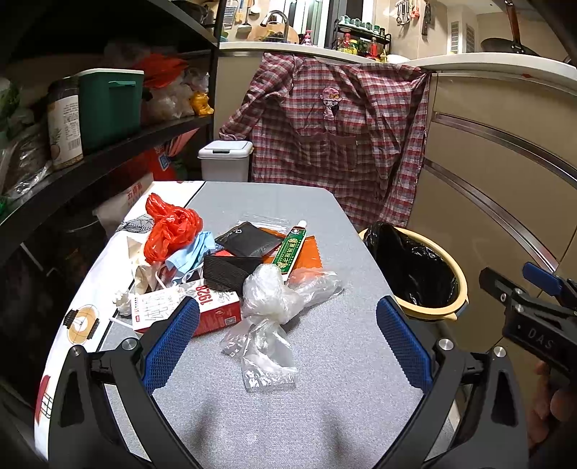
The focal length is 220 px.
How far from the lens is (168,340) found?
0.073 metres

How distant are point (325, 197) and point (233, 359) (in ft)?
1.471

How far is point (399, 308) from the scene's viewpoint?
0.090 metres

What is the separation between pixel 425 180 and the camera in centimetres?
63.3

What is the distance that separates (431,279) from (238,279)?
1.593 ft

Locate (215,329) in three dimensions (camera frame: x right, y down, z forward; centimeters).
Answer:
(-8.2, 10.6, 22.3)

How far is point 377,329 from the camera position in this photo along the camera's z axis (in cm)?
24.2

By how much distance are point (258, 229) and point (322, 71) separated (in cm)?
85.7

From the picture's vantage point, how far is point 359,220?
3.299 feet

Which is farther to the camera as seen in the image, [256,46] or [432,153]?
[256,46]

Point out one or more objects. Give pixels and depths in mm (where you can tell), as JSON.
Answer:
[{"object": "crumpled clear plastic bag", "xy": [274, 299]}, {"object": "black pouch", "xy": [249, 240], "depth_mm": 309}, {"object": "red plastic bag", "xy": [168, 227], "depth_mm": 273}, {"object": "grey table", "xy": [325, 361], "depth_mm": 205}, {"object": "blue mask", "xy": [191, 253], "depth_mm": 277}, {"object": "small white lidded bin", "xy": [225, 161], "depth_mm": 767}]

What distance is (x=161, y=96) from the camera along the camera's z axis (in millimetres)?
529

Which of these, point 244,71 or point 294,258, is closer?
point 294,258

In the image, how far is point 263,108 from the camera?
2.831ft

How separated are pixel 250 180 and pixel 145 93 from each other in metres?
0.633

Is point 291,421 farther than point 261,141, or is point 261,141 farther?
point 261,141

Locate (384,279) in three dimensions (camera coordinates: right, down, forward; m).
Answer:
(0.149, 0.071, 0.321)

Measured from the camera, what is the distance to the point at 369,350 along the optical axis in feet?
0.711
